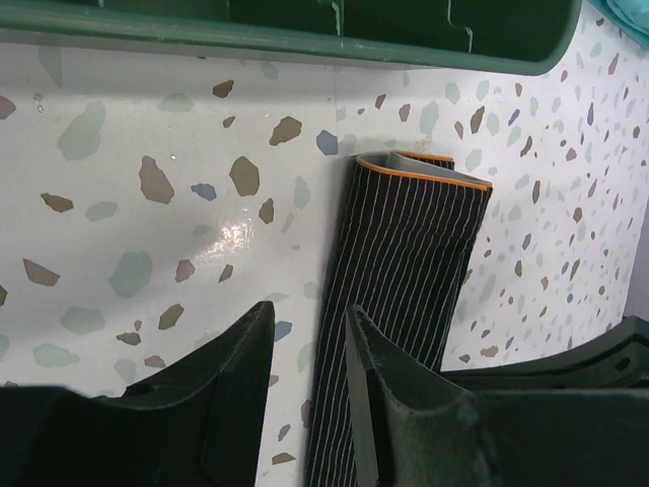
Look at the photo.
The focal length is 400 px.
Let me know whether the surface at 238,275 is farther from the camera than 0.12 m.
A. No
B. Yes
B.
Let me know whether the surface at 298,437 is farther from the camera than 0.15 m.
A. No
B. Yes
B.
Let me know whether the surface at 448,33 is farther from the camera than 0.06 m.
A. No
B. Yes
B.
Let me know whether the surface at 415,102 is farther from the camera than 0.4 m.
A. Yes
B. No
B.
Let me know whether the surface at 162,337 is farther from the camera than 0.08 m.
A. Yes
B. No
A.
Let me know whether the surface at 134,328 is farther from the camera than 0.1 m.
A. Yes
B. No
A.
